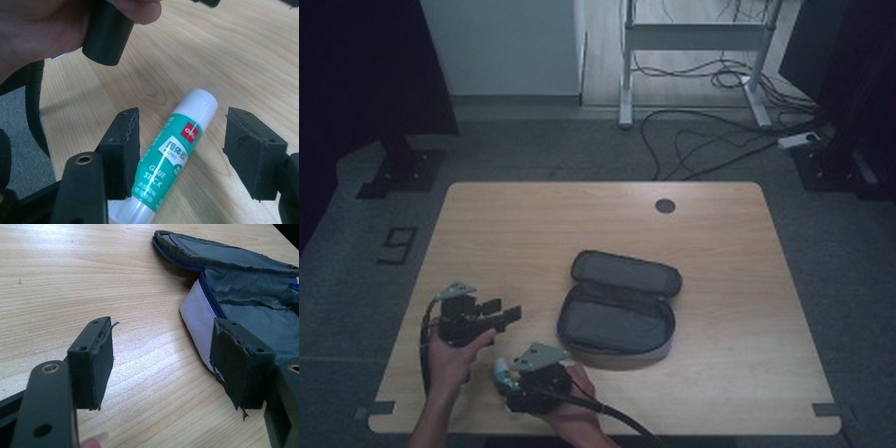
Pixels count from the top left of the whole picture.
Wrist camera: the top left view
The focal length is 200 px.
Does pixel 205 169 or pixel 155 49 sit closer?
pixel 205 169

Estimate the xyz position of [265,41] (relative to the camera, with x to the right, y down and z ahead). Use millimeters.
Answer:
(116, -71, 195)

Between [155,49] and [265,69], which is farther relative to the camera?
[155,49]

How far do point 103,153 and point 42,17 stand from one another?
0.258 feet

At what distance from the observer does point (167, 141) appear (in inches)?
4.69

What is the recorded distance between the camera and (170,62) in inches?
8.02

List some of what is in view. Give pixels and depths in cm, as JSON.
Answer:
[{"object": "glue stick", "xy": [174, 151], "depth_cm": 11.7}]

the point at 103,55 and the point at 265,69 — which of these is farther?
the point at 265,69

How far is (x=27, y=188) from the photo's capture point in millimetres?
890

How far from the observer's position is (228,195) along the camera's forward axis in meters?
0.116

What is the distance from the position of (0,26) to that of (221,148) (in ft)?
0.460

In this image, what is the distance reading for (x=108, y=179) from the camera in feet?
0.242

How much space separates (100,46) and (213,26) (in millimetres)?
159

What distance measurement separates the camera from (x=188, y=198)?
0.120 metres

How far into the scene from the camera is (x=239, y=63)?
0.183 m

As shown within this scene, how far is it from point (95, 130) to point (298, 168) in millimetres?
142

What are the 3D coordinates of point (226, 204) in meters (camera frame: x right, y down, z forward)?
(0.044, 0.053, 0.113)

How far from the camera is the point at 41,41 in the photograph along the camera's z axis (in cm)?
11.3
